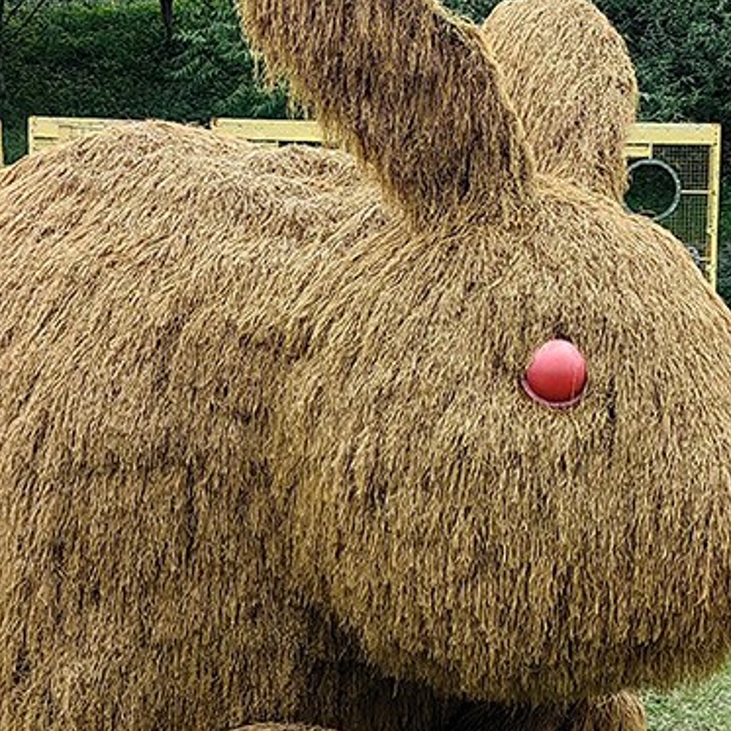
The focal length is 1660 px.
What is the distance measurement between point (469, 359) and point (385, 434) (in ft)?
0.77

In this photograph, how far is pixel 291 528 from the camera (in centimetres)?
366

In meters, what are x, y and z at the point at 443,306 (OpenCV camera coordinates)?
(0.17, -0.12, 3.50)

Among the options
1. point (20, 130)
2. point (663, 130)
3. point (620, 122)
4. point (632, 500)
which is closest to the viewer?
point (632, 500)

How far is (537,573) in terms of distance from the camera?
333 centimetres

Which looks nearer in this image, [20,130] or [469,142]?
[469,142]

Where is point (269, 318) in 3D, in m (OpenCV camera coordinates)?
(-0.22, -0.11, 3.72)

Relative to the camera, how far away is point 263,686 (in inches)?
148

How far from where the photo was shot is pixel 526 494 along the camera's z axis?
3.34 meters

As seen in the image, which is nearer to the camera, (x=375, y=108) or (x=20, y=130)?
(x=375, y=108)

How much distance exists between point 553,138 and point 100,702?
1667mm

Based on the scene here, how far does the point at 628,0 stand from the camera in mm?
17437

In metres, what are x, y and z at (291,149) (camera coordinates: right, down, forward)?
(-0.20, -0.57, 4.34)

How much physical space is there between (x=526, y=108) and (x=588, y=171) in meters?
0.23

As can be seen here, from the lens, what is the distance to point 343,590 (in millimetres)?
3537

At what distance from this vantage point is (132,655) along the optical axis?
12.1ft

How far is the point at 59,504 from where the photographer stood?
3703 millimetres

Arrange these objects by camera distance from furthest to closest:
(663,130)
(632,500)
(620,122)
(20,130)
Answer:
(20,130), (663,130), (620,122), (632,500)

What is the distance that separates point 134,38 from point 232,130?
11.1m

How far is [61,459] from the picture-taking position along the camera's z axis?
3.72 m

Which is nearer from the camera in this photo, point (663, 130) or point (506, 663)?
point (506, 663)

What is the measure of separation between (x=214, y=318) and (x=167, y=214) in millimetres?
366

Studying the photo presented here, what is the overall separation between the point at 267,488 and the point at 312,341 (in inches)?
13.8
